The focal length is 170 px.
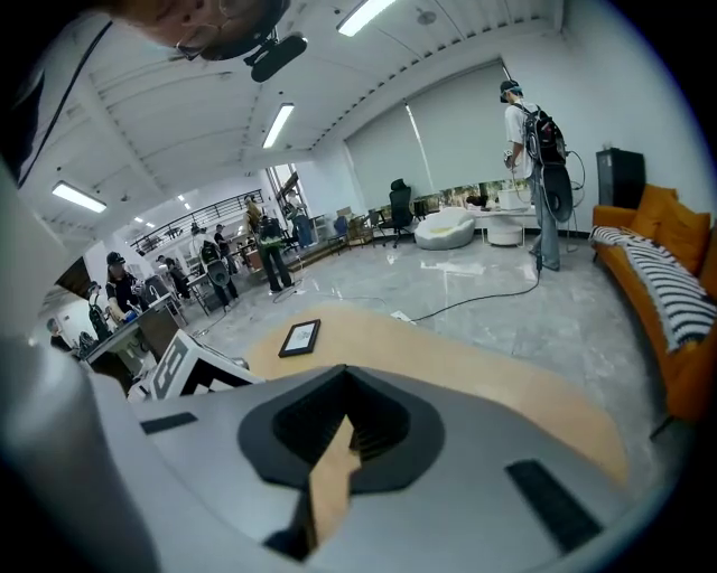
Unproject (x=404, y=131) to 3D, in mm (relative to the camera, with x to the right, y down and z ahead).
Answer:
(976, -2747, 2316)

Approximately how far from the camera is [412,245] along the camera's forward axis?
2665mm

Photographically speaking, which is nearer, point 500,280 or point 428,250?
point 500,280

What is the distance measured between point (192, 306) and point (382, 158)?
5.28 metres

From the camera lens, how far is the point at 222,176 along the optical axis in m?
2.70

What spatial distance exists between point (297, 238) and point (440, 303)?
184.71 inches

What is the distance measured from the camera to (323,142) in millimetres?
3432

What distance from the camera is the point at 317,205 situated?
4.84 meters

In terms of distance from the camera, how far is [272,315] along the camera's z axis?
6.073 feet

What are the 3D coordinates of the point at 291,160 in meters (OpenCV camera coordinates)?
(-1.447, -3.125, 3.541)

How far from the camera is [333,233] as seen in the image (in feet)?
15.50

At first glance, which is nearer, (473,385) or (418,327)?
(473,385)

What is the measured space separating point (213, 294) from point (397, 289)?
3.53 metres

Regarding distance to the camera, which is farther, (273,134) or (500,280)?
(273,134)

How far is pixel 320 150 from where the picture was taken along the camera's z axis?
3.64 metres

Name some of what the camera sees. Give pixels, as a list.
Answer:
- black cable (483, 297)

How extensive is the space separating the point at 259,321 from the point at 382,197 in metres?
3.35

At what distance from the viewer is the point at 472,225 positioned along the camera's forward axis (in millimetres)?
1894
